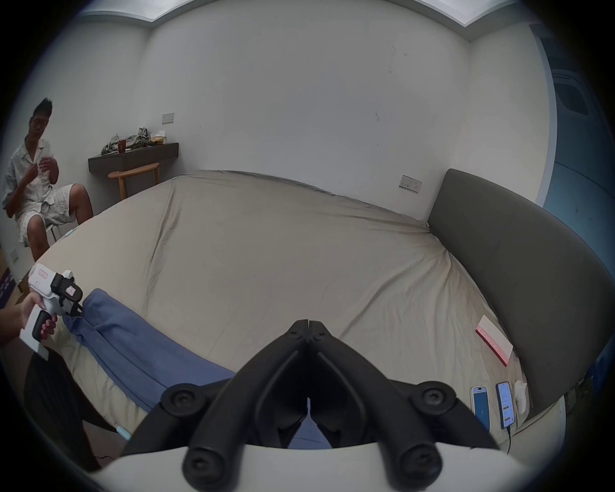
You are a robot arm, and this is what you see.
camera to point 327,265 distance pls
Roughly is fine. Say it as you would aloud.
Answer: Fifty-seven centimetres
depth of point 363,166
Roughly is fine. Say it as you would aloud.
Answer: One hundred twenty centimetres
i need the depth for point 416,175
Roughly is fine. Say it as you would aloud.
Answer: One hundred sixteen centimetres
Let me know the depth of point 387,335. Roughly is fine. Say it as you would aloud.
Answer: Thirty-eight centimetres
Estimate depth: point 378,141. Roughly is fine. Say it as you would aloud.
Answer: One hundred eight centimetres
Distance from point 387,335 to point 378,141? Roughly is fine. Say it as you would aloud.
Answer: One hundred twenty-two centimetres
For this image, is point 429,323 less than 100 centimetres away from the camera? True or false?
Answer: True
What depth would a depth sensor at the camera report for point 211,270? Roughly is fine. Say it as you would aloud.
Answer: Forty-four centimetres
